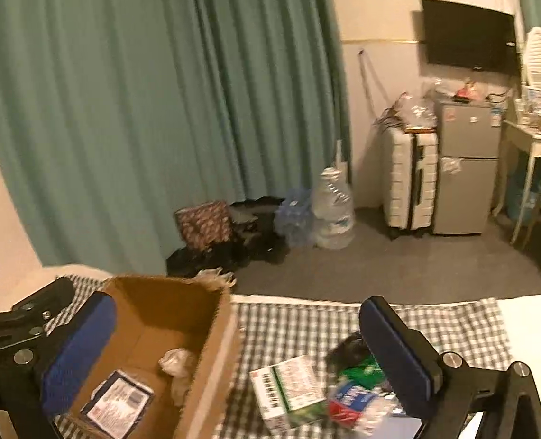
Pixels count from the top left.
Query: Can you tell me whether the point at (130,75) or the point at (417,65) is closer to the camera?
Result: point at (130,75)
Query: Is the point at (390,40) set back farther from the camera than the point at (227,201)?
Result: no
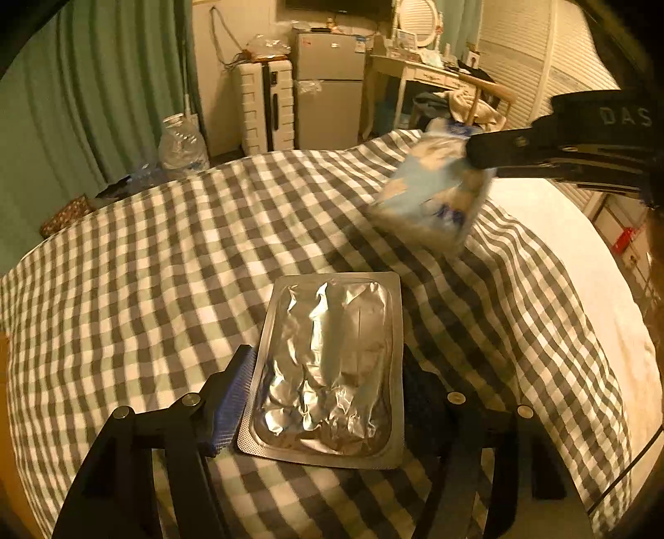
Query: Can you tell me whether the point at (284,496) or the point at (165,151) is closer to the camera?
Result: point at (284,496)
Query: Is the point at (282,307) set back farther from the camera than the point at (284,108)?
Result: no
